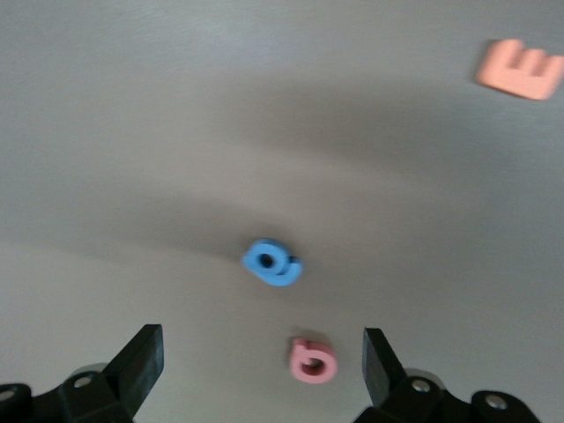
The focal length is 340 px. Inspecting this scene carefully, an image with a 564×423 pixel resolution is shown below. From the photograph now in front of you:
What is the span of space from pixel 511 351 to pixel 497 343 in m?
0.013

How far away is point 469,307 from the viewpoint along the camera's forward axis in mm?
223

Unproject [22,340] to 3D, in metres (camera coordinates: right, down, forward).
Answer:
(-0.199, 0.095, 0.257)

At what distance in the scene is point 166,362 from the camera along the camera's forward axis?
0.847ft

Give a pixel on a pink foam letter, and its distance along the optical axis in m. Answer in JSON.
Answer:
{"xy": [314, 359], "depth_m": 0.245}

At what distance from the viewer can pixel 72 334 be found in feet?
0.827

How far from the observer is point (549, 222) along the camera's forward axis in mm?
196

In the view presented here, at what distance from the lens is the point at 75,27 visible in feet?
0.556

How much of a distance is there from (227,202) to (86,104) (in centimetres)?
9.3

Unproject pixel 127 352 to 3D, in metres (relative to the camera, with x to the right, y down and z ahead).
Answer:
(-0.057, 0.050, 0.123)

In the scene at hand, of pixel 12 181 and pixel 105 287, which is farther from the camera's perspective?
pixel 105 287

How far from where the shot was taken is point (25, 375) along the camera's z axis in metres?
0.272

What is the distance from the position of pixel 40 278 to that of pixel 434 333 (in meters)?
0.274

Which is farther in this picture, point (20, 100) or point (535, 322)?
point (535, 322)

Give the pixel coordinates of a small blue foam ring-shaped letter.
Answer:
(272, 263)

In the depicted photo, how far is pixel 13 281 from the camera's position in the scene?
235 mm

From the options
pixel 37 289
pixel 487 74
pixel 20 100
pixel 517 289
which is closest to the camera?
pixel 487 74

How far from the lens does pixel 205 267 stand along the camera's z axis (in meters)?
0.222

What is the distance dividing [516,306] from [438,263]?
0.064 metres
